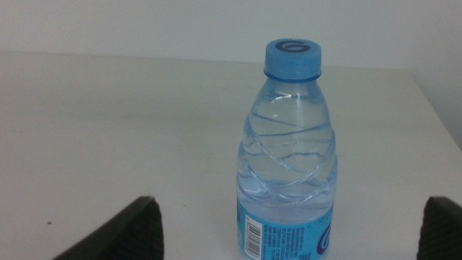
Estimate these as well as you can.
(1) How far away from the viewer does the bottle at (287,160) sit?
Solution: about 10 inches
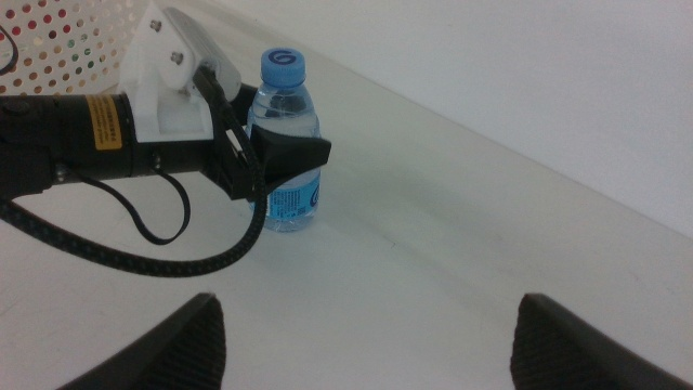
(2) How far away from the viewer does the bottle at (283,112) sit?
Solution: about 14 inches
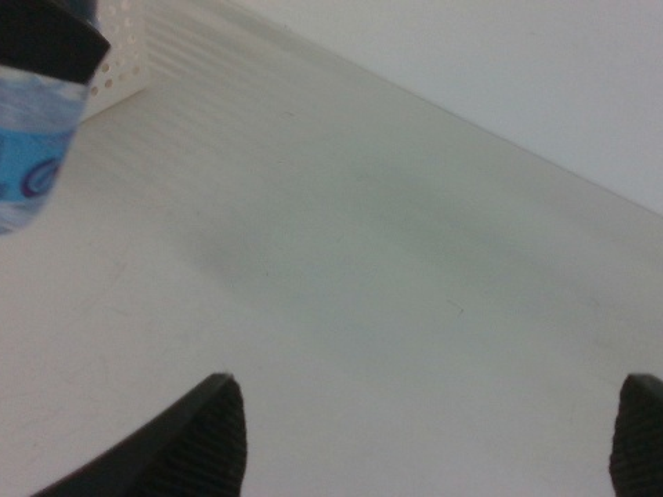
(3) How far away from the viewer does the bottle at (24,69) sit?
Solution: about 9 inches
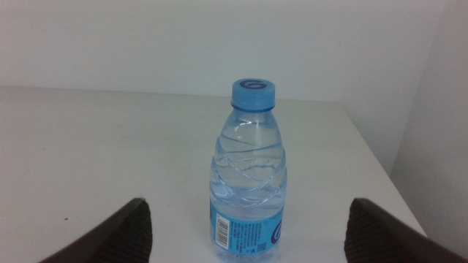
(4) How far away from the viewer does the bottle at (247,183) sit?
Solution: about 10 inches
